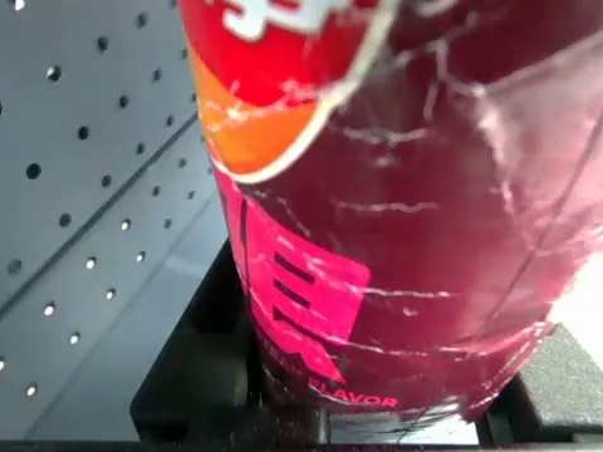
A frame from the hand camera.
Prompt: Which is farther from the spot the photo was taken from, the spot at 77,136 or the spot at 165,254?
Response: The spot at 165,254

Prompt: How far away does the spot at 160,296 sit from the point where this was shot?
Response: 0.219 m

Prompt: I'd like the distance from the camera to the spot at 53,157.
Response: 0.160 m

Prompt: Can you tell how far the spot at 106,387 is from the camera?
Response: 0.187 m

Prompt: Find the distance between the spot at 32,112 and the camera.
Response: 0.147 m

Prompt: In three-dimensional space, how far apart are the spot at 206,222 and the spot at 32,112?
Response: 0.122 m

